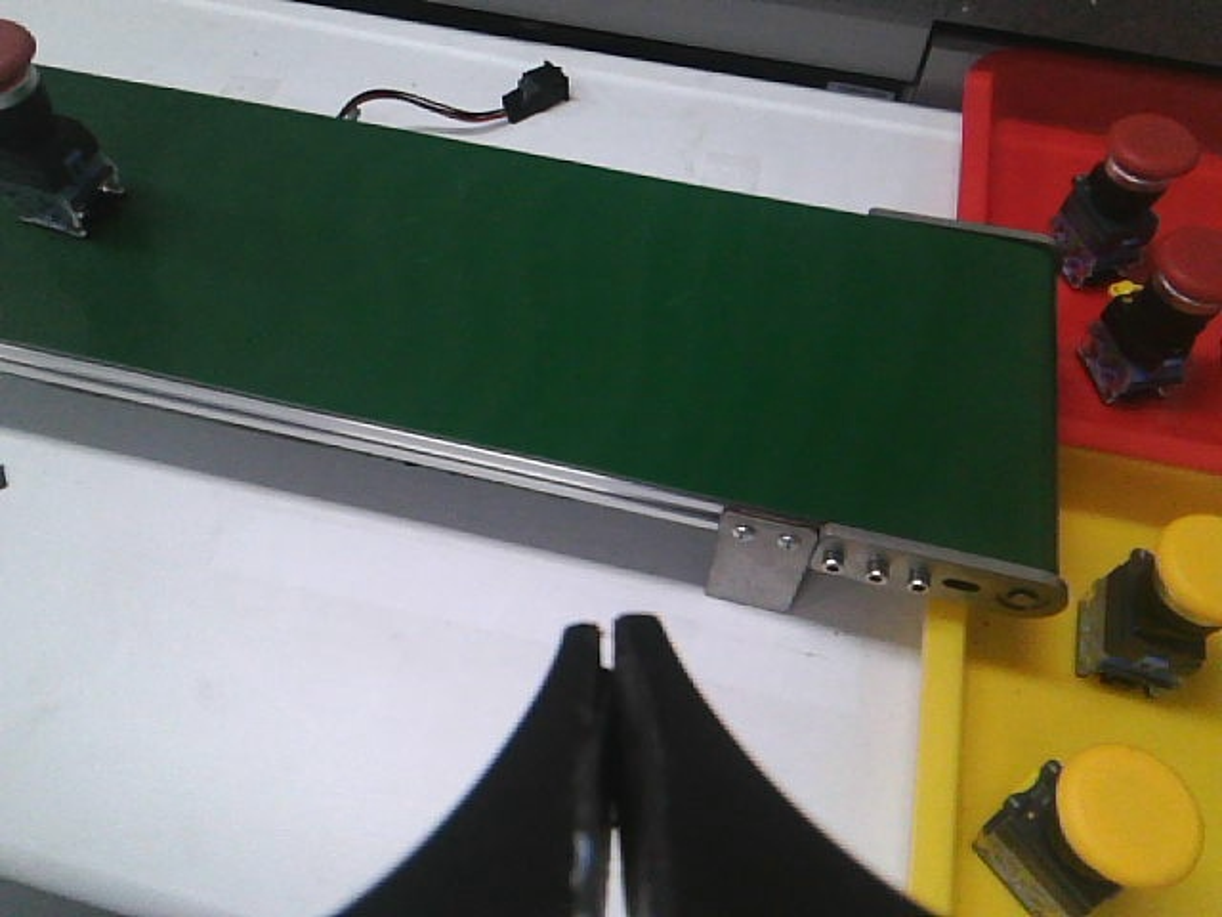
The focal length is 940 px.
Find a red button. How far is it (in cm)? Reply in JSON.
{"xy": [1152, 148], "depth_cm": 40.3}
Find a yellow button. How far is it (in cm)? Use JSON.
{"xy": [1127, 810], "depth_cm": 25.8}
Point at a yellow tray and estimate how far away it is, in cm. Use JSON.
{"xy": [1007, 705], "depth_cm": 34.9}
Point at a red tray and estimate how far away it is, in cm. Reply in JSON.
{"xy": [1041, 109], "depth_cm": 51.8}
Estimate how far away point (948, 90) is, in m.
0.54
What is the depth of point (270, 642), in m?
0.36
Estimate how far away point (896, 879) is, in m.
0.32
